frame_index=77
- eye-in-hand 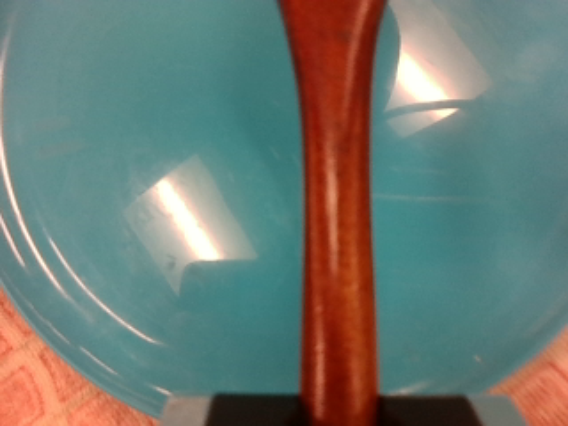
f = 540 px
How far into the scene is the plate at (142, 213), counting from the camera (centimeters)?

14.3

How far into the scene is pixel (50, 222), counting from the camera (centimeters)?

14.5

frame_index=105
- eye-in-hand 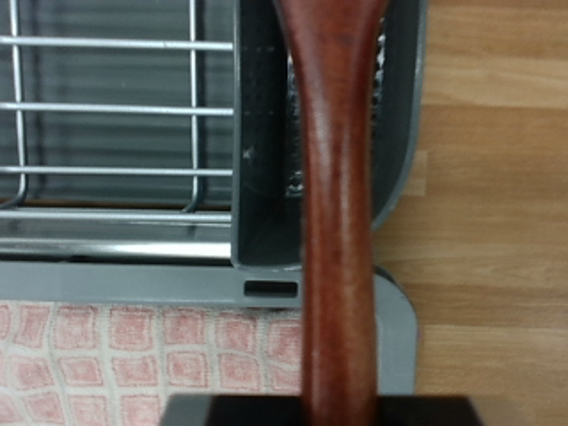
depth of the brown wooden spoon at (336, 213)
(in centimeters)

8.6

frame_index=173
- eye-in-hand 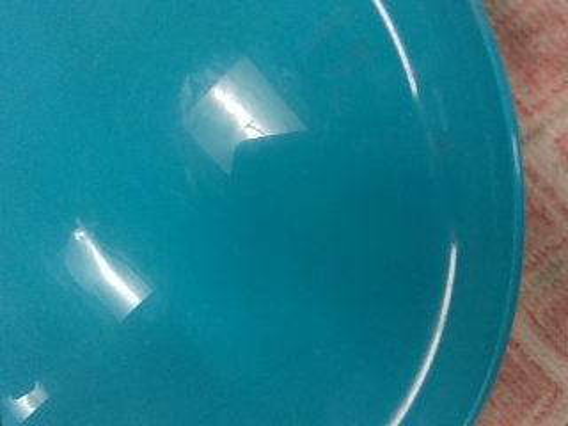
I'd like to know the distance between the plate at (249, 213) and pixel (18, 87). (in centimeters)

5.8

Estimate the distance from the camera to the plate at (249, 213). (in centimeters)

10.5

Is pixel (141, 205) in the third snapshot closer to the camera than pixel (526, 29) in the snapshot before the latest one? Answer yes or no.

yes

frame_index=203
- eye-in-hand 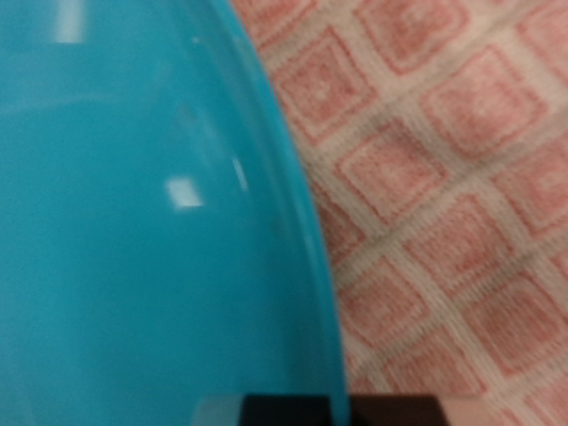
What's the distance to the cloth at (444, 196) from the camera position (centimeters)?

11.3

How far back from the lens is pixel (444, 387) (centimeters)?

12.1

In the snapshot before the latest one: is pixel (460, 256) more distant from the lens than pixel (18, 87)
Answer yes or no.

no

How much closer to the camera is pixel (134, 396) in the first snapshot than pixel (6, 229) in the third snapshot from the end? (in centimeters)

7.7

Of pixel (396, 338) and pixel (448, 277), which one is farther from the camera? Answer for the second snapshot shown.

pixel (448, 277)

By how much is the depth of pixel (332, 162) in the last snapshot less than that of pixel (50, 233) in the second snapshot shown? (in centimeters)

9.7

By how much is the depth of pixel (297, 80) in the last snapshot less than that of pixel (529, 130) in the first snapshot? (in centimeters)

2.1

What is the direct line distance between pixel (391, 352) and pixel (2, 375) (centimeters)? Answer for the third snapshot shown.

9.5

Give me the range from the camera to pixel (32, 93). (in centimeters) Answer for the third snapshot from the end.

27.6

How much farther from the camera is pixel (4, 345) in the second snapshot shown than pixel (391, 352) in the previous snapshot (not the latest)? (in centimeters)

13.5

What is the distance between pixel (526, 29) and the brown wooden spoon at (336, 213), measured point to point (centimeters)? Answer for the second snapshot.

27.0

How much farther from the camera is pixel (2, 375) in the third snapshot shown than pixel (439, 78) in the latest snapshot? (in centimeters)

2.5

